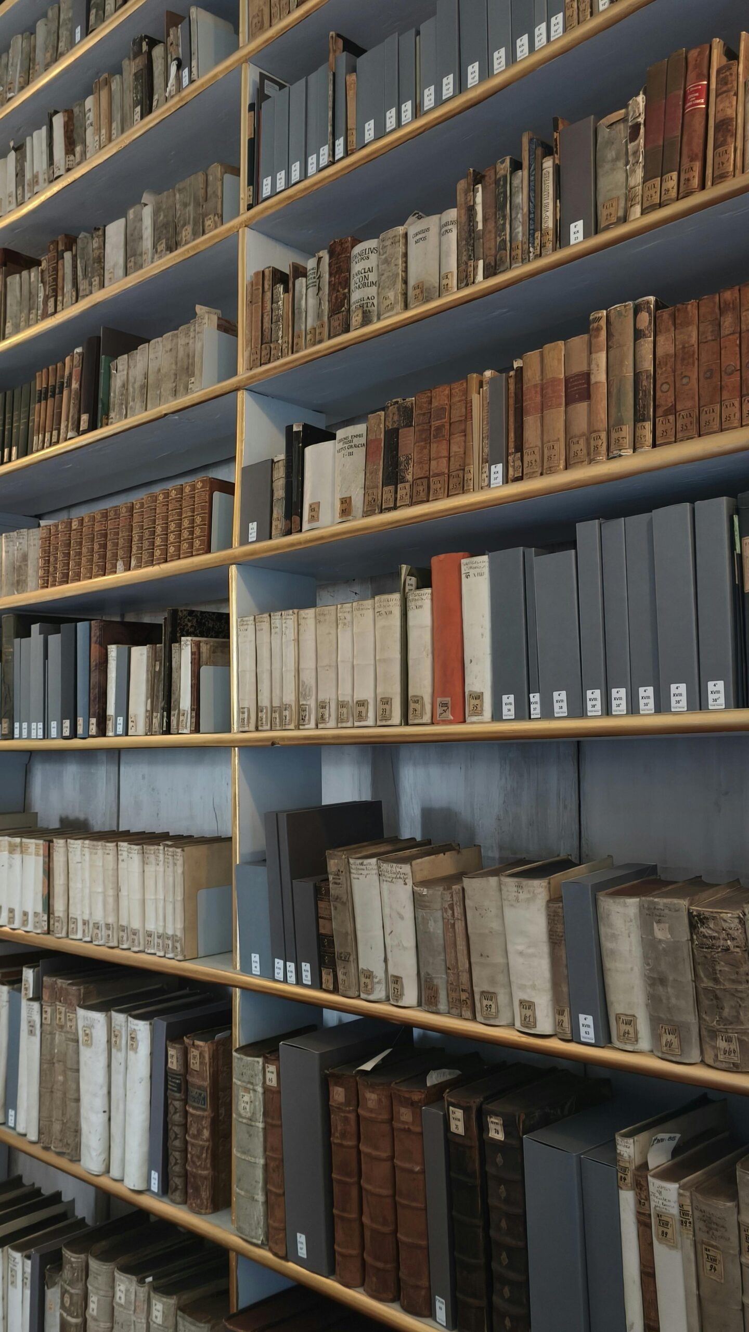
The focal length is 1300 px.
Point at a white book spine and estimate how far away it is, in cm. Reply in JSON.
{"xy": [476, 638], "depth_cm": 192.1}
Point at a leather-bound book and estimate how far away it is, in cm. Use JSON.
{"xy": [415, 1175], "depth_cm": 189.7}
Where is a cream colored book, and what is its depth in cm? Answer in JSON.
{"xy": [534, 938], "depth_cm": 180.8}
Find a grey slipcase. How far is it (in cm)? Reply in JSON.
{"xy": [314, 1132], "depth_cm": 202.3}
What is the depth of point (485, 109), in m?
1.987
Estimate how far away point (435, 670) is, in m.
1.971
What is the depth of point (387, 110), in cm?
212.5
